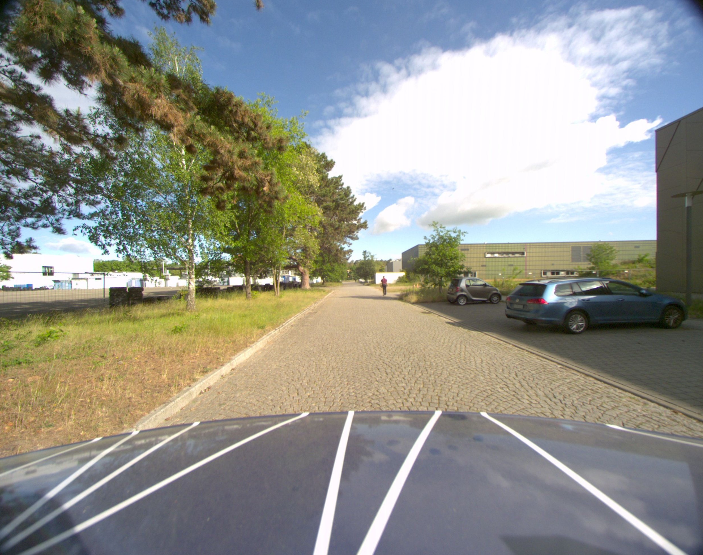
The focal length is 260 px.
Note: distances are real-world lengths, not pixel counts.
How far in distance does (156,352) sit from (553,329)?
365 inches

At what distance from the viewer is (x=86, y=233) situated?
357 inches

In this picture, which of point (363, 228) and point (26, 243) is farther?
point (363, 228)

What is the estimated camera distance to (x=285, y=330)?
28.1 ft

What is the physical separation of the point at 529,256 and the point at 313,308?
245ft

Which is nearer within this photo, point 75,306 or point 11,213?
point 11,213

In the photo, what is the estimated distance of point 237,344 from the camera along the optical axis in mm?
6102

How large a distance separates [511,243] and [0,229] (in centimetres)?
8195

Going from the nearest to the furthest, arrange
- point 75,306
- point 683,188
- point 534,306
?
point 534,306, point 683,188, point 75,306

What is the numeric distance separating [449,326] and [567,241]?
270 ft

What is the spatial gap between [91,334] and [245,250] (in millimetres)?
9130

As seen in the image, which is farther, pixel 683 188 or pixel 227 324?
pixel 683 188

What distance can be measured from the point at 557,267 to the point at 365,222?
66.1 meters

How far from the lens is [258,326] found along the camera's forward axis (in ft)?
25.5

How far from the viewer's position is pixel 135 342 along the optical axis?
5.46 m

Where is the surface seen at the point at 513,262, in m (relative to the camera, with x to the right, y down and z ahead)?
(43.77, -3.95, 69.40)

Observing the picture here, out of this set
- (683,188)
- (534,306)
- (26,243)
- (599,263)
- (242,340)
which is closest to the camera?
(242,340)

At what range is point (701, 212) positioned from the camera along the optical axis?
13831 mm

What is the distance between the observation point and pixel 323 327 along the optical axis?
8.94 meters

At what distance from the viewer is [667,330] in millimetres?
6803

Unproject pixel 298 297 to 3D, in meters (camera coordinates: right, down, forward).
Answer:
(-4.13, 1.54, 20.04)

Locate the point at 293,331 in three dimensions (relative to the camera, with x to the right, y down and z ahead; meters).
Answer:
(-1.95, 1.83, 8.63)

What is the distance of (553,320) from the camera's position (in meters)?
6.70
